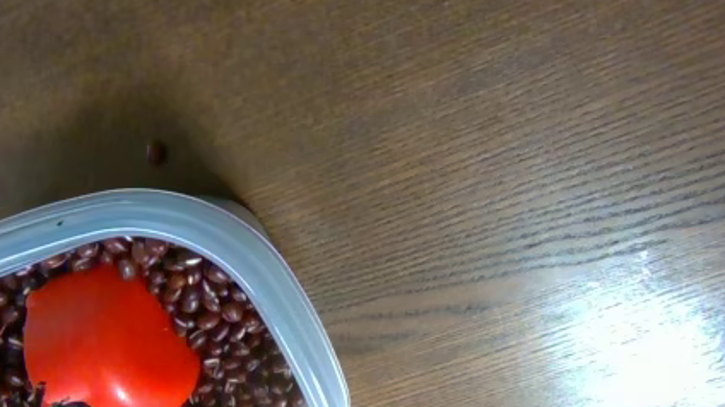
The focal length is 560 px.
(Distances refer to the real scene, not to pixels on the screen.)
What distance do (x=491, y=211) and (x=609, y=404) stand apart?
0.111m

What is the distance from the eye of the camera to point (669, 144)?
0.684 ft

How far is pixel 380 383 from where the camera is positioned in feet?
0.790

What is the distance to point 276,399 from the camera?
19.6cm

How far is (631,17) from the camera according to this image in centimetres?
19.5

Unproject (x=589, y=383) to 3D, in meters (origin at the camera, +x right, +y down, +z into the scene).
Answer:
(0.101, 0.081, 0.241)

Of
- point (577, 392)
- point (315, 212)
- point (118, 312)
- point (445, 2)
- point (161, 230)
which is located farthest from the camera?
point (577, 392)

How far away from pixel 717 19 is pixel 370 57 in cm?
12.3

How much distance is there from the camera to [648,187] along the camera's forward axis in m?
0.213

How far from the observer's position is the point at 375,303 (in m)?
0.229

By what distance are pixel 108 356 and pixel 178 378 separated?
2.4cm

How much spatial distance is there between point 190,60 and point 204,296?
0.274ft

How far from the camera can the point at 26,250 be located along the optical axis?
141 millimetres

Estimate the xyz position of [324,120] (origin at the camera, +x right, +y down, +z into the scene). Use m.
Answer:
(-0.014, -0.030, 0.206)

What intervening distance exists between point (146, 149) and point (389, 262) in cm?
10.2

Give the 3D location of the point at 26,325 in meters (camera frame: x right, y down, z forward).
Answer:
(-0.103, 0.037, 0.169)

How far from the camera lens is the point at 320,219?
0.713ft

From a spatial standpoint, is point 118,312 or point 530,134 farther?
point 530,134

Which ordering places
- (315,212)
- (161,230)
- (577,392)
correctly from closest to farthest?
(161,230), (315,212), (577,392)

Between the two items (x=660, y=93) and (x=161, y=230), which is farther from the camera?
(x=660, y=93)

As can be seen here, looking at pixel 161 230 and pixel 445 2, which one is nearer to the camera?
pixel 161 230

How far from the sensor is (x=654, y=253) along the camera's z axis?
222mm

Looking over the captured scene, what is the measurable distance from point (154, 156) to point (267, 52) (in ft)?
0.188
